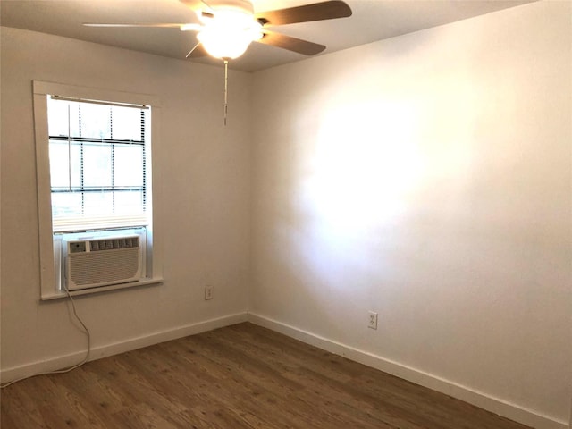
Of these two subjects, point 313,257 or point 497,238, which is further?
point 313,257

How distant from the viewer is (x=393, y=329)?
10.5 ft

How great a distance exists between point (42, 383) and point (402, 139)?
2896 millimetres

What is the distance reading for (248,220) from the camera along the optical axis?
170 inches

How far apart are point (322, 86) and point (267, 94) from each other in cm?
66

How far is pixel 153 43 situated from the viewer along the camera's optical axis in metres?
3.23

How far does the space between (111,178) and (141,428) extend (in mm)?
1849

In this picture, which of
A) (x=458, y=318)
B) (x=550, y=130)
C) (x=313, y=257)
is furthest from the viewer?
(x=313, y=257)

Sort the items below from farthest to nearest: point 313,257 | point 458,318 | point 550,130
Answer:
point 313,257, point 458,318, point 550,130

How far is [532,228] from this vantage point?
2.51 meters

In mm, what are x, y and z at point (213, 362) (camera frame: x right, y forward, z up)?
(-544, 3400, -1104)

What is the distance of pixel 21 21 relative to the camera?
2.79m

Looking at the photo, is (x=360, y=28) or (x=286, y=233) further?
(x=286, y=233)

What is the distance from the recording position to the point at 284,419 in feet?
8.66

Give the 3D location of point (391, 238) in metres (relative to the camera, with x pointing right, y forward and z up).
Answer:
(0.74, 3.19, -0.17)

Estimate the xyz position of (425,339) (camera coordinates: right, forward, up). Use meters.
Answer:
(0.93, 3.03, -0.83)

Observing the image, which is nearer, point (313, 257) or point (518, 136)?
point (518, 136)

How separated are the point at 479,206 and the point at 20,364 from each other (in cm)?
315

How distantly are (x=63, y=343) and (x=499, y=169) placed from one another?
3.12m

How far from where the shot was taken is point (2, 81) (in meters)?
2.90

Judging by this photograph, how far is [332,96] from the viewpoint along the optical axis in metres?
3.50

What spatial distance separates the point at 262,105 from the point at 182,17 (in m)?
1.51

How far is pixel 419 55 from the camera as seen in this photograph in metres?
2.95
